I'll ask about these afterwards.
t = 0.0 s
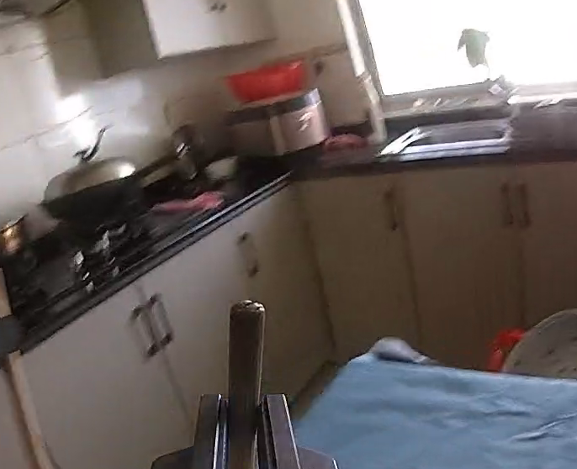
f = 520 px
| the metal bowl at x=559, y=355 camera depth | 0.84 metres |
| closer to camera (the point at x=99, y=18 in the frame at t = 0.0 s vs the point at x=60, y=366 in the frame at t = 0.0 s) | The point at x=60, y=366 in the frame at t = 0.0 s |
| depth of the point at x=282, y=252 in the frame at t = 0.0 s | 1.65 metres |
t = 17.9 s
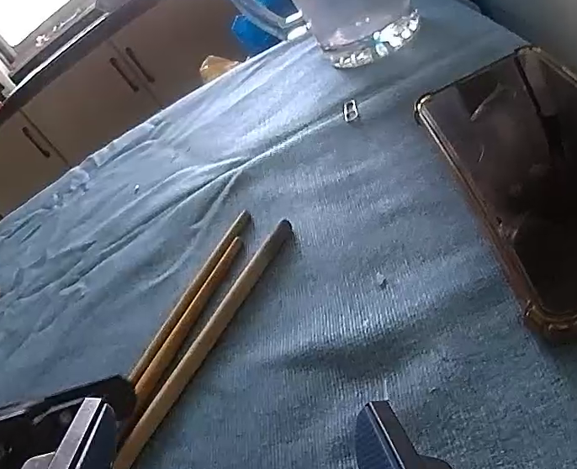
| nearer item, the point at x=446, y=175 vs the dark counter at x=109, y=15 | The point at x=446, y=175 |
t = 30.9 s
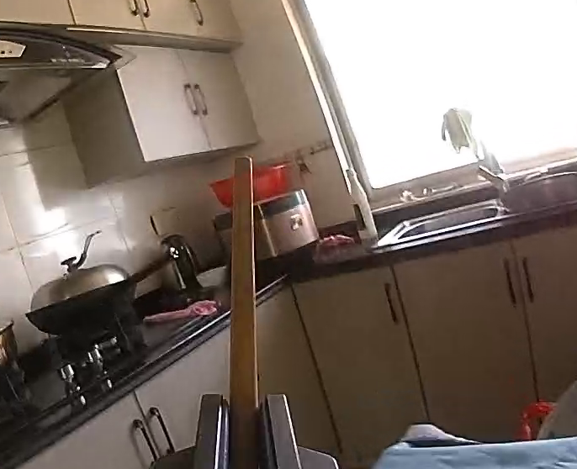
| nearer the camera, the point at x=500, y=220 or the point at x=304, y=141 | The point at x=500, y=220 |
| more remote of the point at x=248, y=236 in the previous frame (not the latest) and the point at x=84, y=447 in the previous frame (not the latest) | The point at x=248, y=236 in the previous frame (not the latest) |
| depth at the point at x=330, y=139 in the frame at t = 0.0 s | 2.00 metres |
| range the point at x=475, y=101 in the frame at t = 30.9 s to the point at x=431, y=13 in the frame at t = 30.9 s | 0.39 metres |
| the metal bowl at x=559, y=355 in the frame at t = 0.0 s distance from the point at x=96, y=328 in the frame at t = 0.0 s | 0.94 metres |
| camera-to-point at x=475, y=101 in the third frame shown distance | 1.86 metres |
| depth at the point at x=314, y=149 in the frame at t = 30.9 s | 2.12 metres |
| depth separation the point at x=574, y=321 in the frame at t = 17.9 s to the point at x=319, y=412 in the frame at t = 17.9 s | 0.03 metres |
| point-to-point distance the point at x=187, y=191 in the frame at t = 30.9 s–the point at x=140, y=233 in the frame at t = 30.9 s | 0.32 metres |
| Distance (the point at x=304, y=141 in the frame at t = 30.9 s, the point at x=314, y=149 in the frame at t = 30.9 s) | 0.05 metres |
